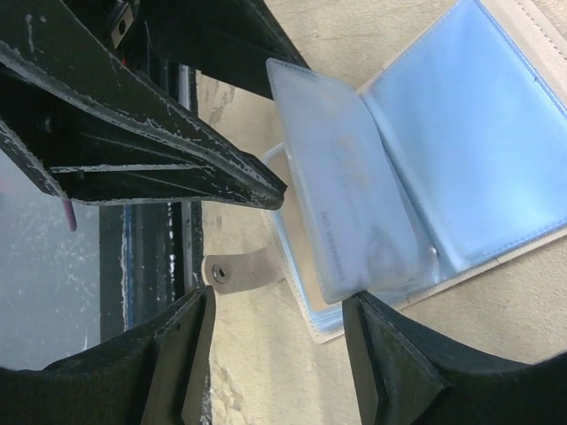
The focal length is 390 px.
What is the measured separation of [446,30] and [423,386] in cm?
14.8

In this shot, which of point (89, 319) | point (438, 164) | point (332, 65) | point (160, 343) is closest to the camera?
point (160, 343)

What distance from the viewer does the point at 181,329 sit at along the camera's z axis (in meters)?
0.10

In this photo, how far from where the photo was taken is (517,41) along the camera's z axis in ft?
0.50

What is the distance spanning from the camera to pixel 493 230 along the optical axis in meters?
0.14

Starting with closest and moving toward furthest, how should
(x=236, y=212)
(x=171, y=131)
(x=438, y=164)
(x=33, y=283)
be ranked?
(x=171, y=131), (x=438, y=164), (x=236, y=212), (x=33, y=283)

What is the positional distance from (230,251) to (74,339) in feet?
0.80

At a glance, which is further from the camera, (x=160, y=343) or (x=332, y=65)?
(x=332, y=65)

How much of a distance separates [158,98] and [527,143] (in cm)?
12.9

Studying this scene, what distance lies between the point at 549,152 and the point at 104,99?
0.475ft

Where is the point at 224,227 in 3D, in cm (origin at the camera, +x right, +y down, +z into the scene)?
(-4.0, 1.1, 26.0)

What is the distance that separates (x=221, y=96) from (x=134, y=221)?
0.14 m

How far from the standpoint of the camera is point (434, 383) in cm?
6.1

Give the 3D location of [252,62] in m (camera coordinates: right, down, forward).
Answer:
(-0.013, -0.062, 0.160)

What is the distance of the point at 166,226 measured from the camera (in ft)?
0.98

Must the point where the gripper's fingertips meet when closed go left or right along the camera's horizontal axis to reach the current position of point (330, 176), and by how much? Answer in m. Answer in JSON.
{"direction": "right", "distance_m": 0.020}

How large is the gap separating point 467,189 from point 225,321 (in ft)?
0.56

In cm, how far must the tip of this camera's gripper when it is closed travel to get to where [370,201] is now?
5.6

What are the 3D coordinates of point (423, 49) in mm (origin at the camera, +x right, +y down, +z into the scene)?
(61, -71, 167)

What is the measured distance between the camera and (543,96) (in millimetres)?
139

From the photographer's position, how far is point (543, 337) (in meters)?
0.14

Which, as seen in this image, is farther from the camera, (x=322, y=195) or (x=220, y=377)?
(x=220, y=377)

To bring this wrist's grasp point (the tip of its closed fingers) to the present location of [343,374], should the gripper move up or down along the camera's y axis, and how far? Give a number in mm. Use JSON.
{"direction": "down", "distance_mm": 46}

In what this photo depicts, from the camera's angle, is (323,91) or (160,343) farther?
(323,91)

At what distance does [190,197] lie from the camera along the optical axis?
0.15 metres

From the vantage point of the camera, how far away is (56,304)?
0.42 metres

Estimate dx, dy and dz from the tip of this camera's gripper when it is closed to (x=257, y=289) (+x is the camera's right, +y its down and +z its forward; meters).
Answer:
(-0.014, 0.010, 0.092)
